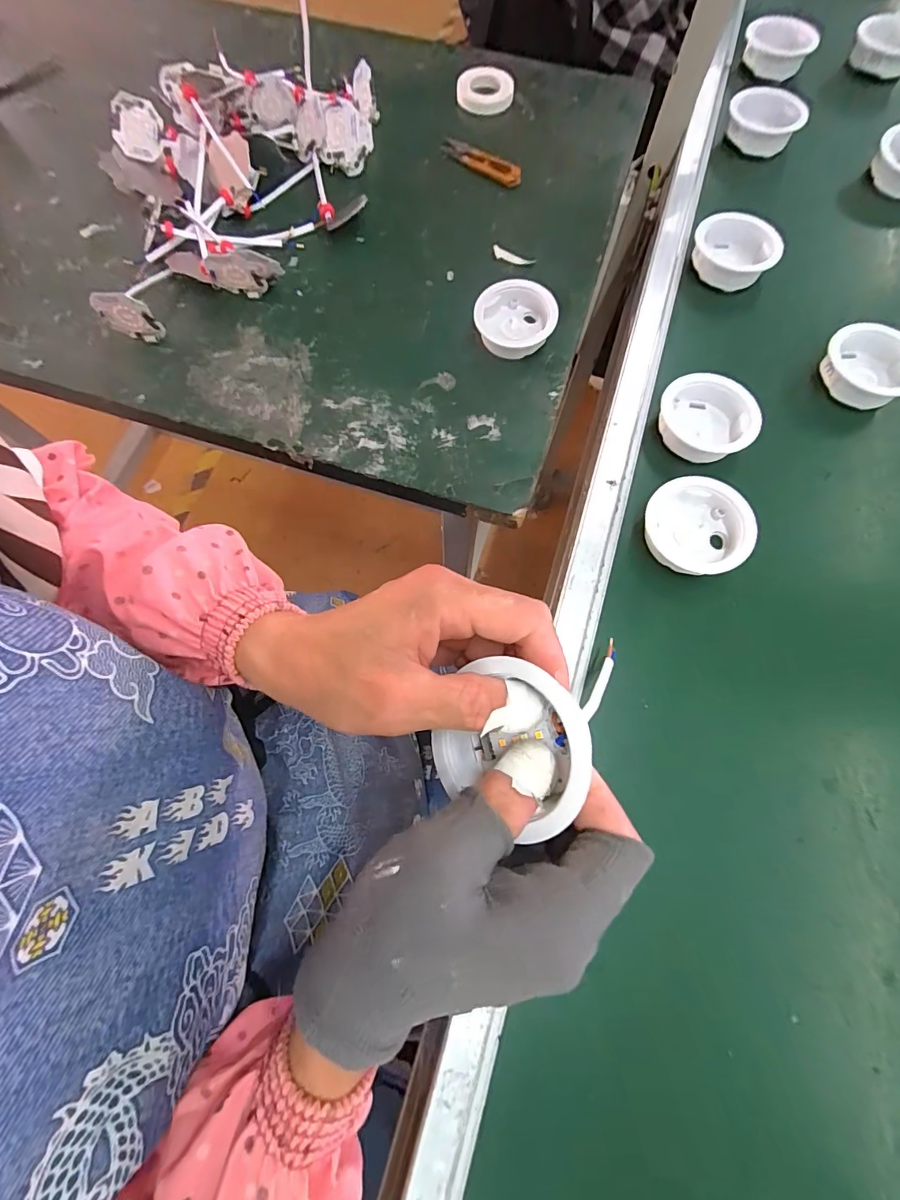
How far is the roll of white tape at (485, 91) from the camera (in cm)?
51.5
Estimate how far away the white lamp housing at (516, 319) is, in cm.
40.9
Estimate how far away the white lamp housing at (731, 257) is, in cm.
40.3
